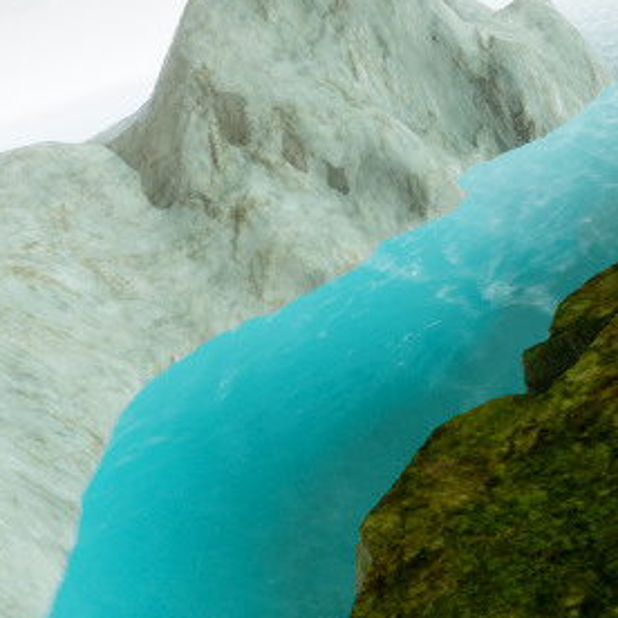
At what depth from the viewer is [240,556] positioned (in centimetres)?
2074

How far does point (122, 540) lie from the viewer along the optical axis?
62.7ft

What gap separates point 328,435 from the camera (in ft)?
81.2

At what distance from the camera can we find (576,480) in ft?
13.9

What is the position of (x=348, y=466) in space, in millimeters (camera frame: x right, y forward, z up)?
(1441, 24240, -5072)

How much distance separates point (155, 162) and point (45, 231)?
521 centimetres

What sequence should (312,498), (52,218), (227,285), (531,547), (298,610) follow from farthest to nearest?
(52,218) → (227,285) → (312,498) → (298,610) → (531,547)

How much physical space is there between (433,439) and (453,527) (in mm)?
1204

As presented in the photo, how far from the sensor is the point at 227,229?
92.8ft

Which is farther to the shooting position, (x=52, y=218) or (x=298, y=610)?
(x=52, y=218)

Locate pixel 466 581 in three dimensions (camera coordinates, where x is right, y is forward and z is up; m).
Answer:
(0.89, 4.00, -1.47)

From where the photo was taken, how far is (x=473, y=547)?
424 cm

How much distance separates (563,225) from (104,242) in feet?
66.4

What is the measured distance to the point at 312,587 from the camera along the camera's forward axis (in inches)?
800

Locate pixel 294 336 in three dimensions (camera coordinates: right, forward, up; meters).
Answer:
(-0.37, 25.92, -0.87)

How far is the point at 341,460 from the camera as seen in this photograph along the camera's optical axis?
79.8 feet

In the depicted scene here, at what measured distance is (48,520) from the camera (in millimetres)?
17681

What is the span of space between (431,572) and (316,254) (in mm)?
23120

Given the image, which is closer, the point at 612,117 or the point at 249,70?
the point at 249,70

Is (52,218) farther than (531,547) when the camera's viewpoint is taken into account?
Yes

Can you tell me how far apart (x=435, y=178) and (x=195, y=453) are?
14619mm

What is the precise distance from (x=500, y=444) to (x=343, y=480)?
63.1 ft

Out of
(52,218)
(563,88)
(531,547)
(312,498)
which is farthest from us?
(563,88)
